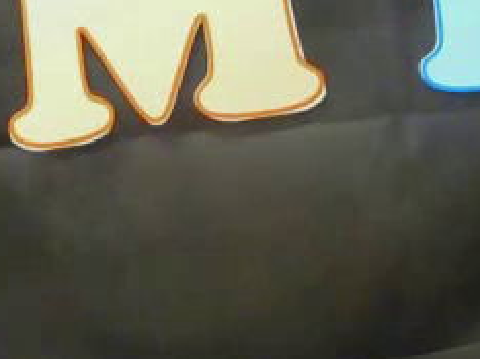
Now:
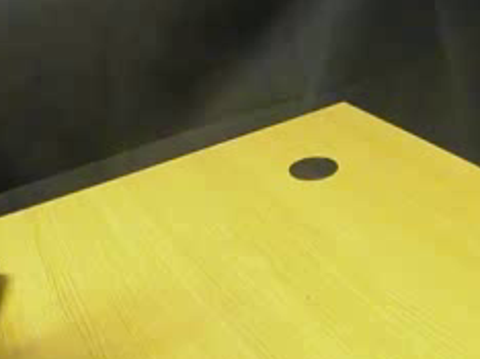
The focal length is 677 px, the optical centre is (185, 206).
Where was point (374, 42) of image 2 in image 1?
out of view
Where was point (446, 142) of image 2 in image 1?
out of view
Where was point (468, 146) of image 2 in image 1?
out of view
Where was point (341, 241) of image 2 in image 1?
out of view
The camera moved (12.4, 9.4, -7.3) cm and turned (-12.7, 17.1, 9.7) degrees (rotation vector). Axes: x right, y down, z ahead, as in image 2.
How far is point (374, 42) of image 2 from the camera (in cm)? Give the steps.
Same point in image 1: out of view, so can't triangulate
Depth by eye: about 99.2 cm
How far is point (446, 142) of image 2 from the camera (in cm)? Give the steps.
Same point in image 1: out of view, so can't triangulate
Depth by eye: about 111.4 cm
